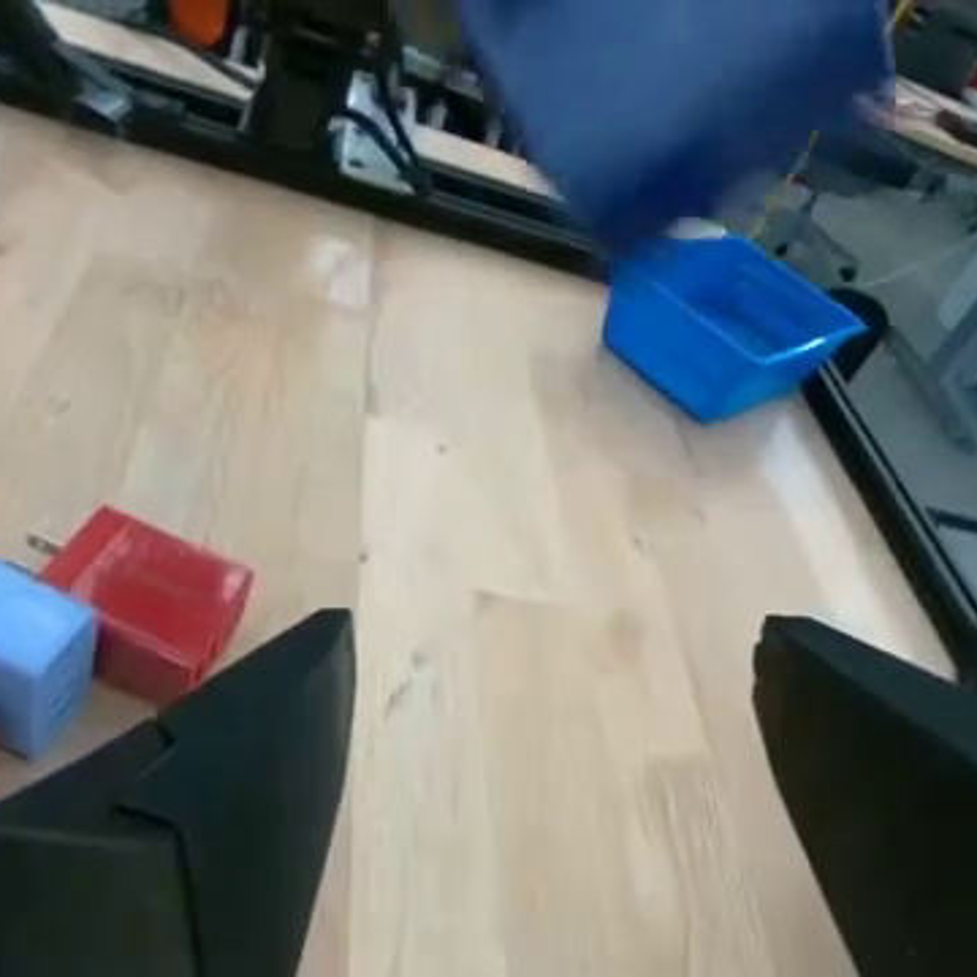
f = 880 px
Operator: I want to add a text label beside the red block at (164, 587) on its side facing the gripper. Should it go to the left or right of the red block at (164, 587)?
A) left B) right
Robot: B
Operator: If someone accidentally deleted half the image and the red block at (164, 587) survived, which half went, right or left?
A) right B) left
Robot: A
